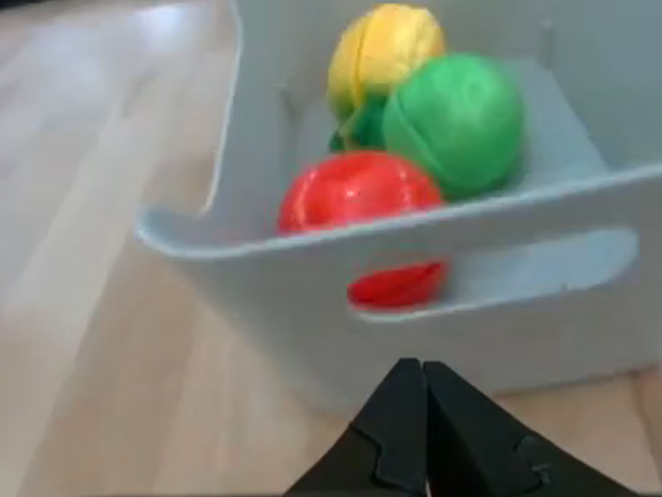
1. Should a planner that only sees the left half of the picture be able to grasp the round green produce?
no
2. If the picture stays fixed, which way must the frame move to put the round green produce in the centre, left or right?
right
